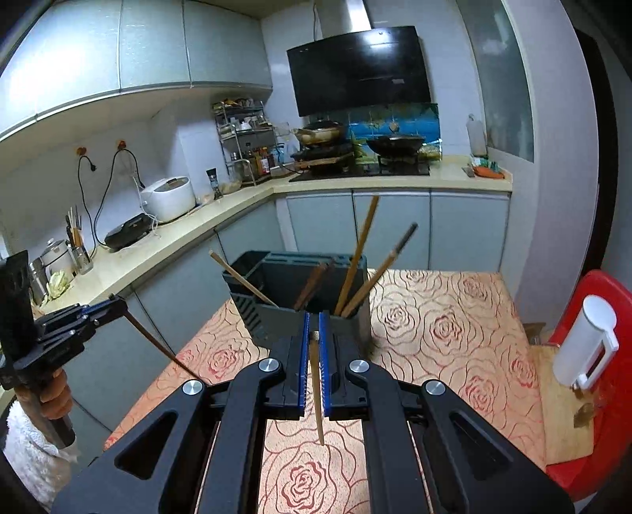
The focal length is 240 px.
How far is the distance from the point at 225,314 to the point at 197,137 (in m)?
1.169

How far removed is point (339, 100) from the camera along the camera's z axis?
49.39 inches

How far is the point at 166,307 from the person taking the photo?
742 mm

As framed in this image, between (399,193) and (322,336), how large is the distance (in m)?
1.028

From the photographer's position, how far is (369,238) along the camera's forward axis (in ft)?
3.874

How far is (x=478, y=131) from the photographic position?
39.97 inches

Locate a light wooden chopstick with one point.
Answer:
(316, 394)

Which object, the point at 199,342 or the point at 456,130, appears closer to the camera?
the point at 199,342

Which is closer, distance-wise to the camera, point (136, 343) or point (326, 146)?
point (136, 343)

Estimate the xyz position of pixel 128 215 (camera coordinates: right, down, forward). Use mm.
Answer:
(-1066, -253, 1082)

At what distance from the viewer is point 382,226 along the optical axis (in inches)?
44.13

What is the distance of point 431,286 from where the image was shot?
0.483 m

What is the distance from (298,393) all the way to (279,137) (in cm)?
186.3

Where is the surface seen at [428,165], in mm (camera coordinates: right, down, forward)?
(637, -522, 1178)

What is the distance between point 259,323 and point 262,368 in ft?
1.053

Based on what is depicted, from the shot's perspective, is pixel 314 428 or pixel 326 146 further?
pixel 326 146

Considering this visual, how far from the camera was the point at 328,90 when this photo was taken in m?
1.240

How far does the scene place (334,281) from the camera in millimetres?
326
